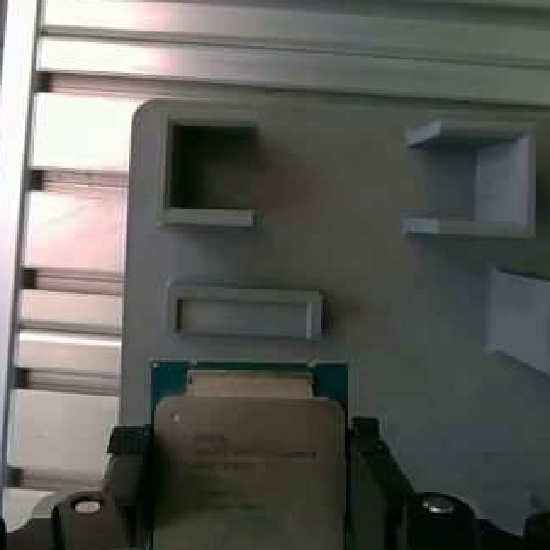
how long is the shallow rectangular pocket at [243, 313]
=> I'd guess 2.2in.
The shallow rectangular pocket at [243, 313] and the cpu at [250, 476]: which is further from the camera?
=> The farther one is the shallow rectangular pocket.
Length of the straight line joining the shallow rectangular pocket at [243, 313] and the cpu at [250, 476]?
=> Best guess: 4.1in.
